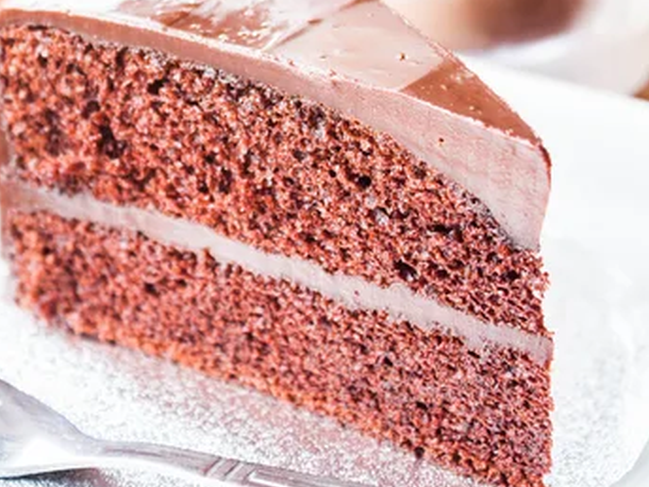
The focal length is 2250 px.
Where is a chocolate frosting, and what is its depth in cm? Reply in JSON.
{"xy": [308, 53], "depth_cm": 35.2}
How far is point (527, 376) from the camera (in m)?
0.352
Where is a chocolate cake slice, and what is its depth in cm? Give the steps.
Position in the image: (280, 195)
Edges: (4, 10), (548, 380)
Apparent size = √((548 - 4)² + (380 - 10)²) = 658 px
Physical size ≈ 10.6 cm
Distance = focal length · physical size / apparent size = 2250 · 10.6 / 658 = 36.2 cm
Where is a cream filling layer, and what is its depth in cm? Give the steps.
Position in the image: (280, 268)
Edges: (4, 185), (551, 348)
Apparent size = √((551 - 4)² + (348 - 185)²) = 571 px
Physical size ≈ 9.3 cm
Distance = focal length · physical size / apparent size = 2250 · 9.3 / 571 = 36.6 cm
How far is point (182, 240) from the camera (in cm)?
37.7
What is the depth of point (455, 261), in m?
0.352
